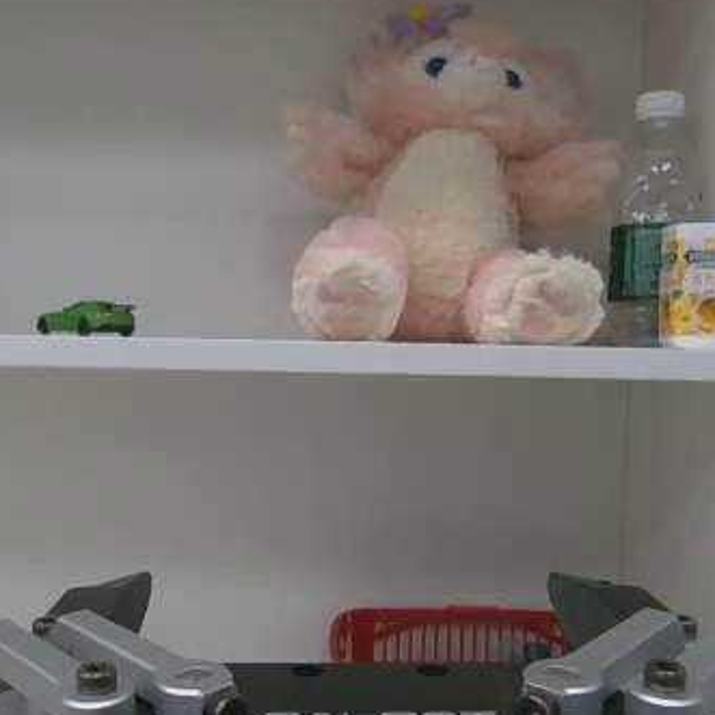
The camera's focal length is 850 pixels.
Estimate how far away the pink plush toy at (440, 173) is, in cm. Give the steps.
Actual size ≈ 22.9 cm
Opposite edges: (294, 173), (616, 173)
Size in the image = 616 - 294 = 322 px
Depth = focal length * actual size / size in the image = 850 * 22.9 / 322 = 60.5 cm
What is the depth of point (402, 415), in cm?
74.0
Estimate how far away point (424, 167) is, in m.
0.609
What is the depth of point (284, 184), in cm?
72.7
